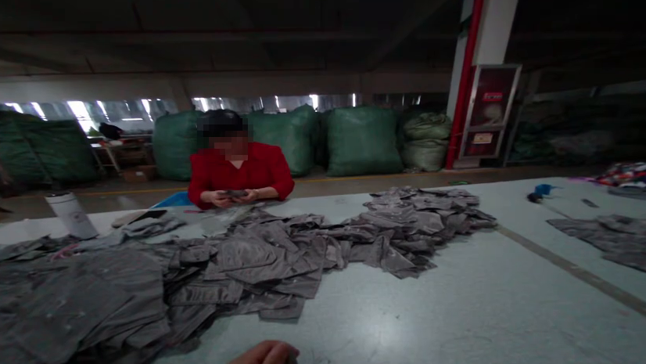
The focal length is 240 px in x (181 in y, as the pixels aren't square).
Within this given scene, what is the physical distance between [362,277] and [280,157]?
0.883 meters

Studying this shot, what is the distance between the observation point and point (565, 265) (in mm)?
561

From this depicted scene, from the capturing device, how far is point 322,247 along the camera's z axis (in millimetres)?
631

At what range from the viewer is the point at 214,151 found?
113.2cm

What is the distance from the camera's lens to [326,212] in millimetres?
1021

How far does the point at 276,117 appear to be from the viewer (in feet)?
13.856

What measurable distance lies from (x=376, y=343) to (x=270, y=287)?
0.838 feet

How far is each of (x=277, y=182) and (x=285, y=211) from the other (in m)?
0.243

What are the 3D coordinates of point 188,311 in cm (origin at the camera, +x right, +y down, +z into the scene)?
(-24.9, 32.0, 43.6)

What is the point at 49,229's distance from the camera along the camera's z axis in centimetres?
90.3

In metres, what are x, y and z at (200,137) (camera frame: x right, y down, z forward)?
(-0.541, -0.260, 1.113)

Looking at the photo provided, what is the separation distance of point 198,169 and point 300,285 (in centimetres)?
90.2

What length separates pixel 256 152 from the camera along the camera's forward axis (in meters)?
1.209

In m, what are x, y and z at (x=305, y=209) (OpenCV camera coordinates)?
(-0.079, 0.162, 1.075)

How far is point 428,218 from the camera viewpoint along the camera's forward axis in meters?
0.750

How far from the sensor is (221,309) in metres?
0.462
